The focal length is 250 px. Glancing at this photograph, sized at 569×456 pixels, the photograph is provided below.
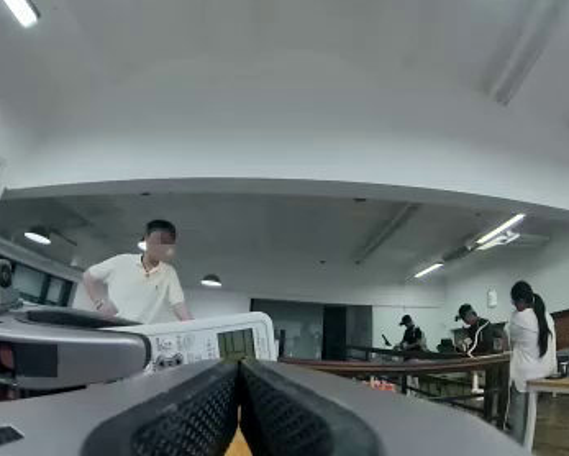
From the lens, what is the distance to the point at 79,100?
2.289m

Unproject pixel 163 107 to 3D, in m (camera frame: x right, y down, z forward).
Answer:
(-1.168, -1.222, 2.136)

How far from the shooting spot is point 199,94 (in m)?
2.192

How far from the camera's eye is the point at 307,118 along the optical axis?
2.058 m

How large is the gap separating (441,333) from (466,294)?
1.308 m

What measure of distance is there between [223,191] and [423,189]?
1566 millimetres

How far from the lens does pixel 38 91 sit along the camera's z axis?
212.3 cm

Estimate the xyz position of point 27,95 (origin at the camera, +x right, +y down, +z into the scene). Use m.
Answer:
(-3.462, -1.916, 2.079)

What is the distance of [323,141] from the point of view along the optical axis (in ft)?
6.425

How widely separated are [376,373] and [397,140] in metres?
1.749

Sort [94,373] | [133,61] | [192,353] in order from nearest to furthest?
[94,373] < [192,353] < [133,61]

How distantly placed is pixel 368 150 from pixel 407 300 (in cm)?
597.8

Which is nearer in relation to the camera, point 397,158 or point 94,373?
point 94,373

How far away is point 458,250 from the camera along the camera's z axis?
4887 mm

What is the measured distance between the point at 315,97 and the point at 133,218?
191.76 inches

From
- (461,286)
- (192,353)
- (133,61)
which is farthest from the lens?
(461,286)

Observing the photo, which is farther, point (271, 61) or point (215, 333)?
point (271, 61)

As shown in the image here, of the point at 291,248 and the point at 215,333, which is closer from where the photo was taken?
the point at 215,333

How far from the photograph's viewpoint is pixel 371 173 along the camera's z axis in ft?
6.079

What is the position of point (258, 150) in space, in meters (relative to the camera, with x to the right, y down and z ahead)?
(-0.197, -0.620, 1.917)

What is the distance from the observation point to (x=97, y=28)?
5.722 feet

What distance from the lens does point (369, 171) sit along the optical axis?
1.860 metres

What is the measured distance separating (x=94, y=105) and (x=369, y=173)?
3055 millimetres
